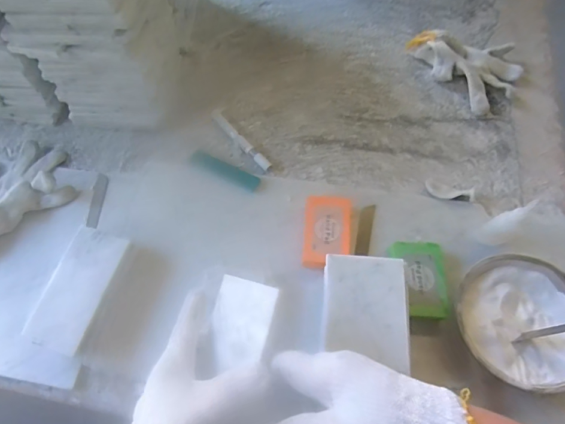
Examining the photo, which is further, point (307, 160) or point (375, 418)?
point (307, 160)

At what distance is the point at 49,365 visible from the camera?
48.7 cm

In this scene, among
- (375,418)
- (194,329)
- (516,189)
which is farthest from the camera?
(516,189)

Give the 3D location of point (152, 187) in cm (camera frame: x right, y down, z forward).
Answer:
(-19.7, -3.7, 58.1)

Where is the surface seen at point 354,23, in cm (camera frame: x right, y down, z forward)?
(12.8, -34.2, 73.1)

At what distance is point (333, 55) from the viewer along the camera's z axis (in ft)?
2.29

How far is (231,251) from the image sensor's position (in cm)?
52.9

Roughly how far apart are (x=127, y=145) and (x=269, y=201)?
0.868 feet

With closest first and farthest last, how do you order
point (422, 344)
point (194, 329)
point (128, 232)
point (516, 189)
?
point (194, 329)
point (422, 344)
point (128, 232)
point (516, 189)

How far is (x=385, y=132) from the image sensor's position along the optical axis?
0.64 metres

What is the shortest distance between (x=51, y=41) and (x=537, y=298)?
2.235 feet

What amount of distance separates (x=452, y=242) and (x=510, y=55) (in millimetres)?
387

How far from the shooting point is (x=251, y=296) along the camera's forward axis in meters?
0.33

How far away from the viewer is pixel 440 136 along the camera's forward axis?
636 mm

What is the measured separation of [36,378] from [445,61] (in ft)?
2.46

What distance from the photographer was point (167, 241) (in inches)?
21.29

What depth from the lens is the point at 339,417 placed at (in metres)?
0.27

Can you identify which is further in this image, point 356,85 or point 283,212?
point 356,85

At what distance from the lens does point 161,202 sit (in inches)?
22.35

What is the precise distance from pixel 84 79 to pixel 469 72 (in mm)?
588

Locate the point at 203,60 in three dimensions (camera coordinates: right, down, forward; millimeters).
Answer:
(-140, -266, 683)

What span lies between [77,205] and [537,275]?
0.62 metres
